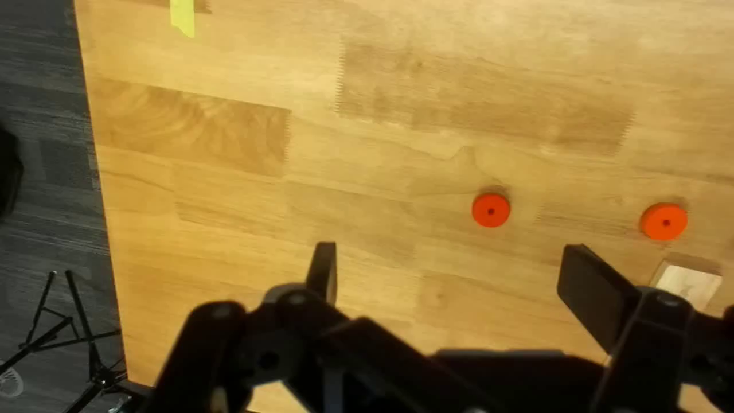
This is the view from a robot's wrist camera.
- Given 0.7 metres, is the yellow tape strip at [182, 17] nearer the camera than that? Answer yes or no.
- Yes.
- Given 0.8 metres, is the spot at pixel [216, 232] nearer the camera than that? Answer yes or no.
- Yes.
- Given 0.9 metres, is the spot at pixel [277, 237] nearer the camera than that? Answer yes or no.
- Yes.
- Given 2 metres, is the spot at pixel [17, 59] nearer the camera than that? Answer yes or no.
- Yes.
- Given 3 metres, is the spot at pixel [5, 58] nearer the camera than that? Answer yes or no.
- Yes.
